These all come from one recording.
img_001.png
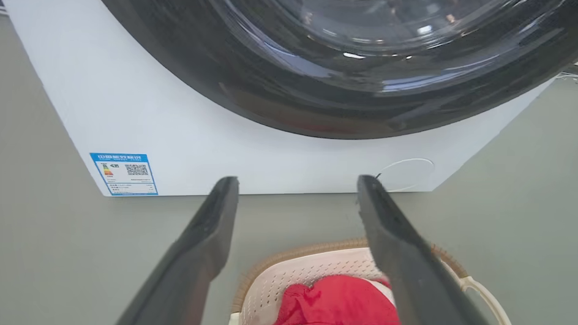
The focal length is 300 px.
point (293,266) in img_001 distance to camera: 35.7 centimeters
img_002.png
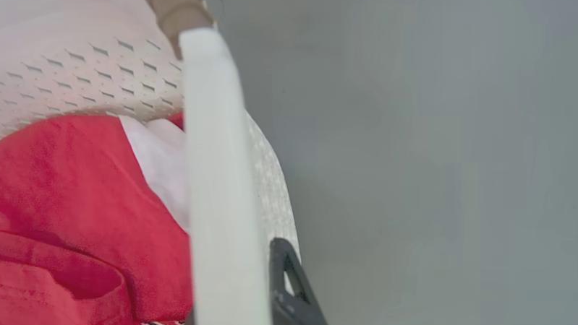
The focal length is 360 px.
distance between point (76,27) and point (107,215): 8.2 centimeters
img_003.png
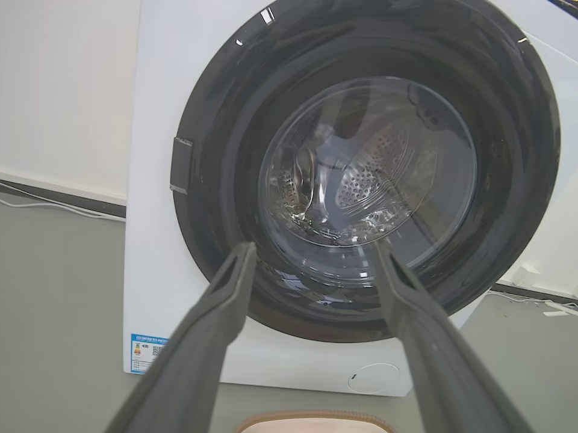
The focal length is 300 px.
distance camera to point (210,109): 30.8 centimeters
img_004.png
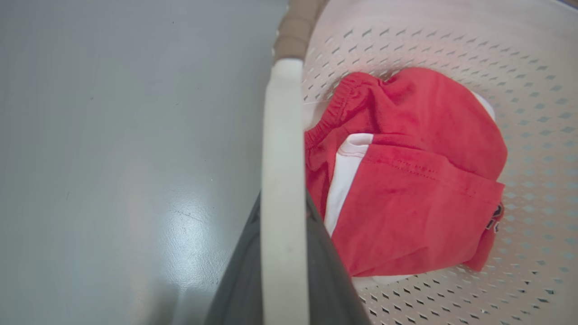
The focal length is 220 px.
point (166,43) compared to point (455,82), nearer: Point (455,82)
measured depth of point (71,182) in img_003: 76.7 centimeters
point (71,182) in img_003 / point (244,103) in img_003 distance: 67.8 centimeters
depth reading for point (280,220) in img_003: 40.7 centimeters
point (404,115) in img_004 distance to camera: 18.8 centimeters
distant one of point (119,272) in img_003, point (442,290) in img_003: Point (119,272) in img_003
